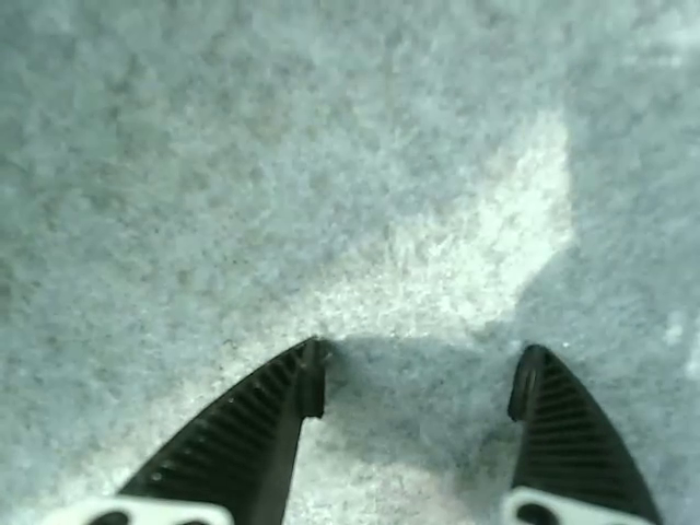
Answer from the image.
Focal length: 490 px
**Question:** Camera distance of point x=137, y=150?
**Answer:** Approximately 10.3 centimeters

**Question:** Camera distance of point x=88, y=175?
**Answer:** Approximately 10.5 centimeters

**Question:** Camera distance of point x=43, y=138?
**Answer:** Approximately 10.2 centimeters

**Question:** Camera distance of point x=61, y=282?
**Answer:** Approximately 11.5 centimeters

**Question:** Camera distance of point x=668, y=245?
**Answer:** Approximately 10.8 centimeters

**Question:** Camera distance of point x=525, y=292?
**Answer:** Approximately 11.3 centimeters

